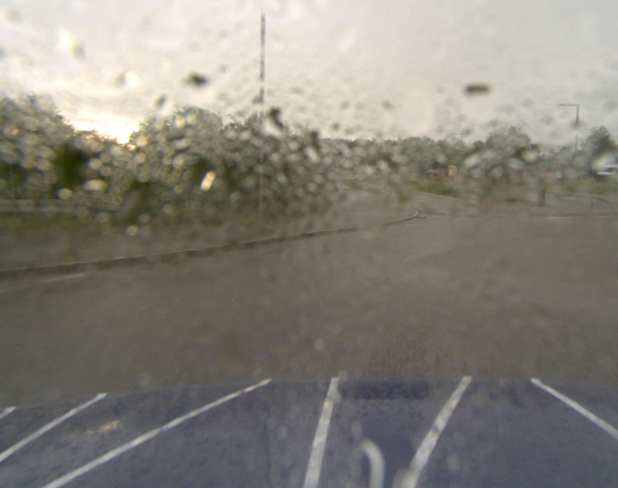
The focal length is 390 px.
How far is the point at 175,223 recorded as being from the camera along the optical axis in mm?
11213

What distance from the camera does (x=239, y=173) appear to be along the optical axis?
20.9 meters

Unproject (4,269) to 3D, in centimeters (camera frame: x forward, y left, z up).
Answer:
(730, 523, -37)

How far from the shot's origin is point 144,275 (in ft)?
24.2

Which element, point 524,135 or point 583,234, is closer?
point 583,234

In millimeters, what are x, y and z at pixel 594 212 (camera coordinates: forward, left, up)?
(15754, -12201, 1332)

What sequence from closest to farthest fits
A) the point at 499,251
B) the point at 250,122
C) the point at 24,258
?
the point at 24,258, the point at 499,251, the point at 250,122

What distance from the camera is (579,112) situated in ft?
108

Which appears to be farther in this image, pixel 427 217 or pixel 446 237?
pixel 427 217

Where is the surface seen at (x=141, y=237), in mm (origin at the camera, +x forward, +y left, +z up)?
(10299, 4193, 229)

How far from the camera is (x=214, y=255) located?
888 cm

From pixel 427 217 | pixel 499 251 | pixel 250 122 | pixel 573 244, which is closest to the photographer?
pixel 499 251

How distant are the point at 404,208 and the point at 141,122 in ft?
56.2

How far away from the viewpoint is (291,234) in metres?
11.4

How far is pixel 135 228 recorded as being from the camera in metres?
10.7

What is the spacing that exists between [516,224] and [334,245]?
735 centimetres

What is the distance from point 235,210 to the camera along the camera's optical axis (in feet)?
61.4

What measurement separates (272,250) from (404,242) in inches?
135

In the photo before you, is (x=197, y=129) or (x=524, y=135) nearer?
(x=197, y=129)

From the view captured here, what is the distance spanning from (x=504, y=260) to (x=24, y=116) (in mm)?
20374

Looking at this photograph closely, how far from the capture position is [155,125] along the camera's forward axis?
22.4m

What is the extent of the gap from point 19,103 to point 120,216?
12154mm

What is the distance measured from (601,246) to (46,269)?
38.0 ft
